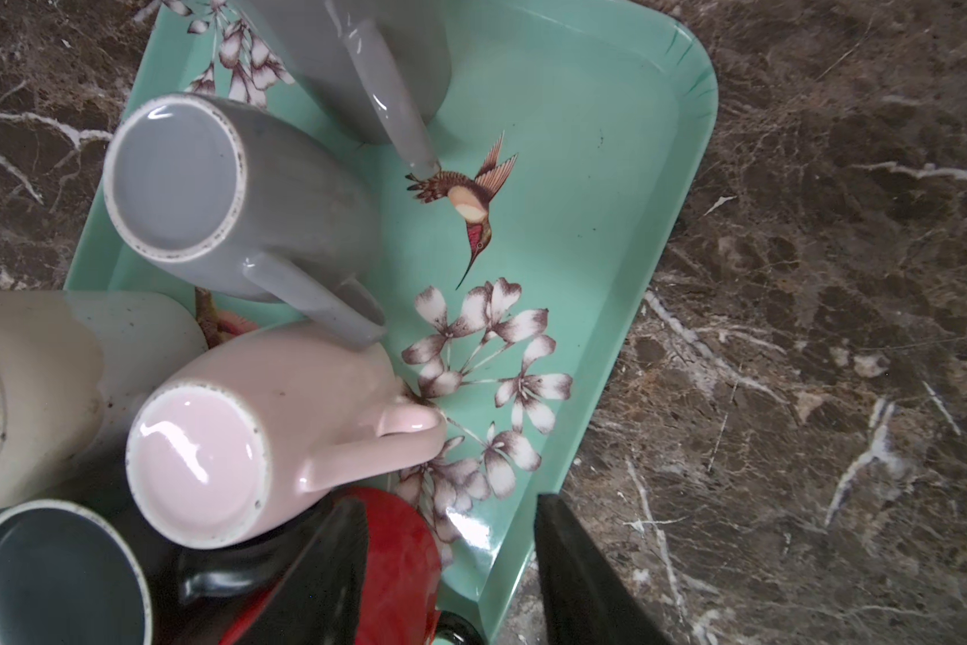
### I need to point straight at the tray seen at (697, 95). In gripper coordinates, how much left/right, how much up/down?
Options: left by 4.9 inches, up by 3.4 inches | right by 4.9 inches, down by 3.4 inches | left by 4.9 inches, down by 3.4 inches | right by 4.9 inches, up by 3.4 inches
right by 4.9 inches, up by 3.4 inches

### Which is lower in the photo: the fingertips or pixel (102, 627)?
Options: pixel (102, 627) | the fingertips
pixel (102, 627)

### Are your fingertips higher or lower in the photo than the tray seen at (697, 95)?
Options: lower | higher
lower

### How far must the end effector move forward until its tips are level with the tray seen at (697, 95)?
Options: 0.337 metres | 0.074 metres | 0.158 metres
0.158 metres

